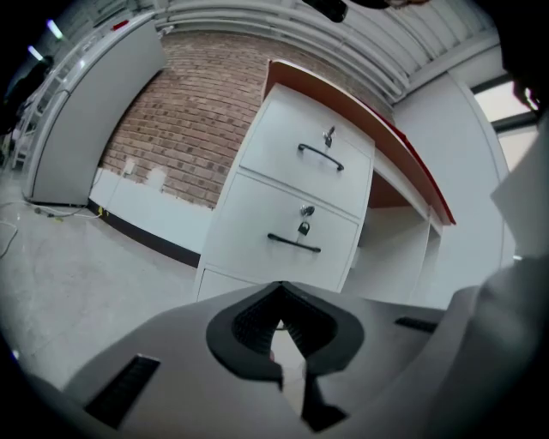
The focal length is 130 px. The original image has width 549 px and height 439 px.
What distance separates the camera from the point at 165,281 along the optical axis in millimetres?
450

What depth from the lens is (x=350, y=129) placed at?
27.9 centimetres

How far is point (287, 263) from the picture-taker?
246 millimetres

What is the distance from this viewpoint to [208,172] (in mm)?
727

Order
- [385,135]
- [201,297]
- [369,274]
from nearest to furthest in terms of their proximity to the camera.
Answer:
[201,297] → [385,135] → [369,274]

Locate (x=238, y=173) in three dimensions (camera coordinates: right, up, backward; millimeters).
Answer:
(-70, 83, -222)

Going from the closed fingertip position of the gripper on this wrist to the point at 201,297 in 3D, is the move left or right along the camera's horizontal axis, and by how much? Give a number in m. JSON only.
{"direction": "left", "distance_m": 0.156}

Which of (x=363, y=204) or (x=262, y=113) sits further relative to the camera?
(x=363, y=204)

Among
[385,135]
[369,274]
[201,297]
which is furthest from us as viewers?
[369,274]

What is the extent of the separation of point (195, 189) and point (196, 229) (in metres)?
0.243

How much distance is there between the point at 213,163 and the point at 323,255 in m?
0.811

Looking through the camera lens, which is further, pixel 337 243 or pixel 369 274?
pixel 369 274

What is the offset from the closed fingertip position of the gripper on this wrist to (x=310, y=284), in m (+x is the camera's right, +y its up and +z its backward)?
(0.062, -0.087, -0.149)

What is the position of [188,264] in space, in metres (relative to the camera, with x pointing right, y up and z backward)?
(-0.519, -0.264, -0.644)

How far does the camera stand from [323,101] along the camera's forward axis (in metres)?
0.252

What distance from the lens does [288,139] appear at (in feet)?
0.787

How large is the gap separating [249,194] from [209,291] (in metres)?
0.200

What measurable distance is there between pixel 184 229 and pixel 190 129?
2.233 ft

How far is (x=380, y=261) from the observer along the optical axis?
621 mm

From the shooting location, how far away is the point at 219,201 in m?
0.215

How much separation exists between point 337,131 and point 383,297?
801 mm

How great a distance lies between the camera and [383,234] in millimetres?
663

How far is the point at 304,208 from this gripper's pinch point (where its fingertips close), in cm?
16.0

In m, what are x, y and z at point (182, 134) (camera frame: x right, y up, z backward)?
(-0.649, 0.580, -0.670)

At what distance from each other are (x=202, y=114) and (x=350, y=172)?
3.394 ft

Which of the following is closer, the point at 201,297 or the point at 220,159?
the point at 201,297

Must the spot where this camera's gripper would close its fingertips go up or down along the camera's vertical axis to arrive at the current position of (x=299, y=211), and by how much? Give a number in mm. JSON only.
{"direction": "up", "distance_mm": 69}
